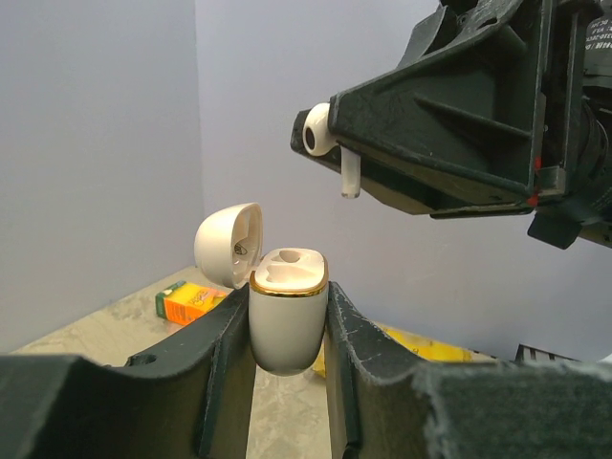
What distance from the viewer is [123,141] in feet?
2.270

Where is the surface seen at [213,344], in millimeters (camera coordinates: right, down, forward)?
(-23, 26, 86)

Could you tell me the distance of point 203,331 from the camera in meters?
0.094

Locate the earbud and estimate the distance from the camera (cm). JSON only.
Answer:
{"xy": [322, 130], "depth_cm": 11.2}

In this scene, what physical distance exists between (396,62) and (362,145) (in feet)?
1.966

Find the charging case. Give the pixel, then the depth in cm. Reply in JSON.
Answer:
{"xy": [288, 320], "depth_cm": 10.6}

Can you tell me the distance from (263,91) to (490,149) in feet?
2.287

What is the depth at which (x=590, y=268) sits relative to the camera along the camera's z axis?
58.9 centimetres

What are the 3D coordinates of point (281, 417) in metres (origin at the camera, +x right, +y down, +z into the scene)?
(-0.041, 0.248, 0.497)

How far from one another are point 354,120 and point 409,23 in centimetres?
60.7

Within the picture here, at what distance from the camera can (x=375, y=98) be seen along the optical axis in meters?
0.116

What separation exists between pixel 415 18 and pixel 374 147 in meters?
0.607

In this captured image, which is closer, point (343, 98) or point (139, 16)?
point (343, 98)

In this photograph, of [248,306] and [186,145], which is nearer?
[248,306]

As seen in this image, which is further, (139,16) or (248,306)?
(139,16)

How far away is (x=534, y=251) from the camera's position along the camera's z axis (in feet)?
2.029

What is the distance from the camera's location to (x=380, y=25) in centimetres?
63.0

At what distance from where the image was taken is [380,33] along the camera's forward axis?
63.4 centimetres

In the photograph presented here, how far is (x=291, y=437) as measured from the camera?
1.533 feet
